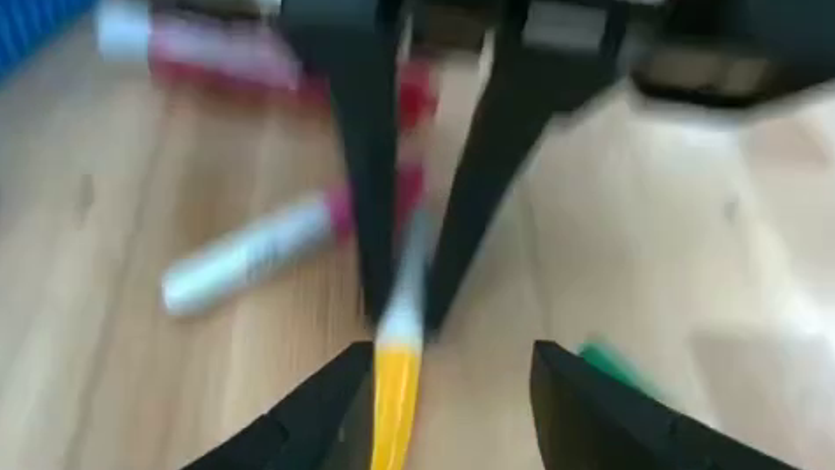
- Would you need to slide right to line up with the pink marker at [238, 259]? Return JSON.
- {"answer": false}
- What's the image-vertical offset of the pink marker at [238, 259] from the gripper's line in the wrist camera? (Unit: centimeters) Return JSON. Count down as positive.
- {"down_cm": -0.4}
- Along the direction of approach, how far does the pink marker at [238, 259] lie ahead of the tips? (Unit: centimeters) Return JSON.
- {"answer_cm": 5.4}
